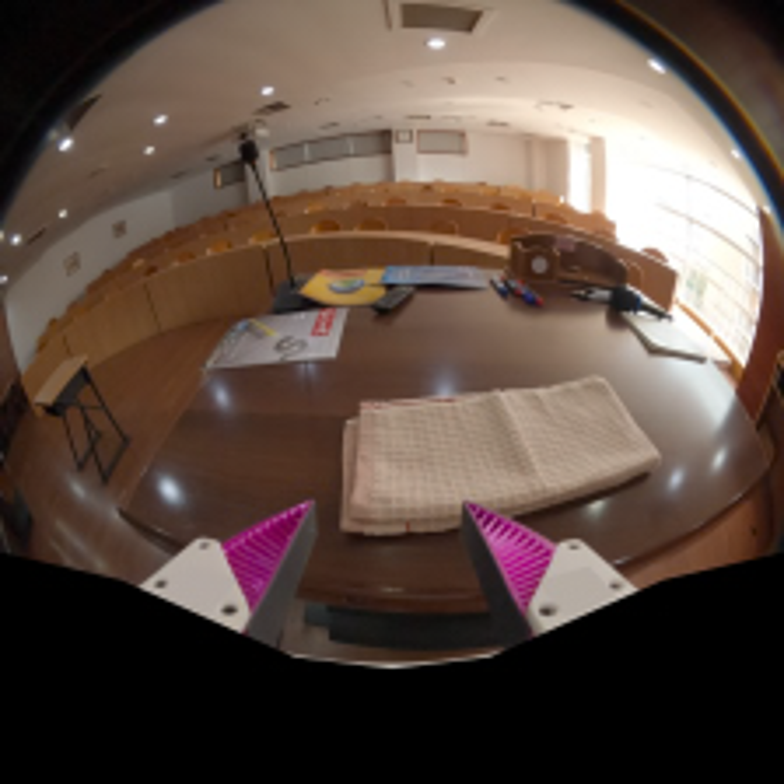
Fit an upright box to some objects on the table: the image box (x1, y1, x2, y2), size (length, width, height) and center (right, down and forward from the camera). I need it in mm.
- beige folded towel: [340, 378, 662, 536]; [380, 174, 33]; [137, 58, 320] mm

